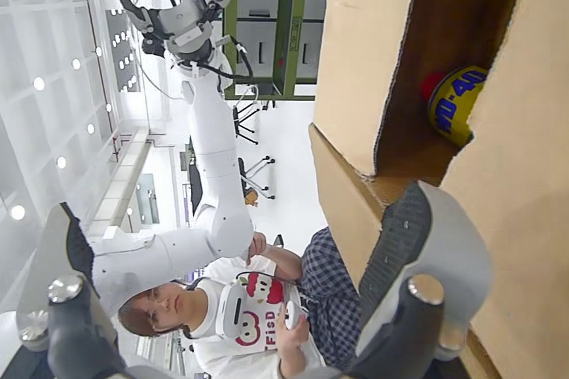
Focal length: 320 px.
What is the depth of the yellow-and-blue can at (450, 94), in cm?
26.8
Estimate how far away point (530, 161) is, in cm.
10.9
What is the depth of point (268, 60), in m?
1.782
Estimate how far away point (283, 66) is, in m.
1.619
